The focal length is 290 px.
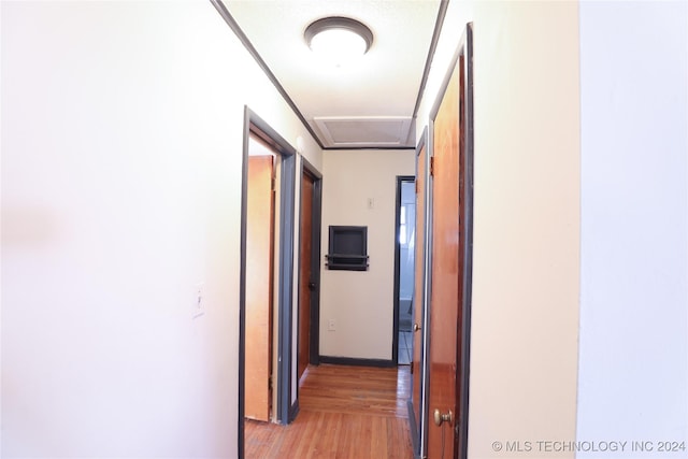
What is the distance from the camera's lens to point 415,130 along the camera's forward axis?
256 cm

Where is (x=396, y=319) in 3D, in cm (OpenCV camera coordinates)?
(58, 101, 324)

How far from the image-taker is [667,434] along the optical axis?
1.23ft

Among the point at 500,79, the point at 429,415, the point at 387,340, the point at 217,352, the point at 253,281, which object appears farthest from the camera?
the point at 387,340

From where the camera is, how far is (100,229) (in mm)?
715

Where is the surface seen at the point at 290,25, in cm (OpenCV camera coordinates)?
(-25, -95, 135)

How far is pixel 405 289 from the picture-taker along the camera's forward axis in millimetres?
5562

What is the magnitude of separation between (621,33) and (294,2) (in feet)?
4.04

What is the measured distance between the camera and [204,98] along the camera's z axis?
112 centimetres

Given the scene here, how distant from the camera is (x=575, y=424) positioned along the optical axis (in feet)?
1.28

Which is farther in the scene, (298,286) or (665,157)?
(298,286)

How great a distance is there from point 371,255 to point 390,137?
51.0 inches

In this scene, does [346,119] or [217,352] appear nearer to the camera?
[217,352]

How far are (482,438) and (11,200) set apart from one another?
115 cm

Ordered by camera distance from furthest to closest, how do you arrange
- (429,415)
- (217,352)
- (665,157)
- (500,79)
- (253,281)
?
(253,281)
(429,415)
(217,352)
(500,79)
(665,157)

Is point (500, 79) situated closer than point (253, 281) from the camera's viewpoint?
Yes

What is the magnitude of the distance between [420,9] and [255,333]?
222 centimetres

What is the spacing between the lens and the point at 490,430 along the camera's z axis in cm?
68

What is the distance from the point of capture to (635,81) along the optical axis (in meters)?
0.37

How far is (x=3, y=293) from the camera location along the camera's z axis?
0.54 metres

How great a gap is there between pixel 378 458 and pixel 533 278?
1994 mm

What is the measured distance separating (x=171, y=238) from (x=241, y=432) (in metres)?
1.11

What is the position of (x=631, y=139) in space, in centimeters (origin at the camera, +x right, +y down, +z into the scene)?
(36, -11, 37)
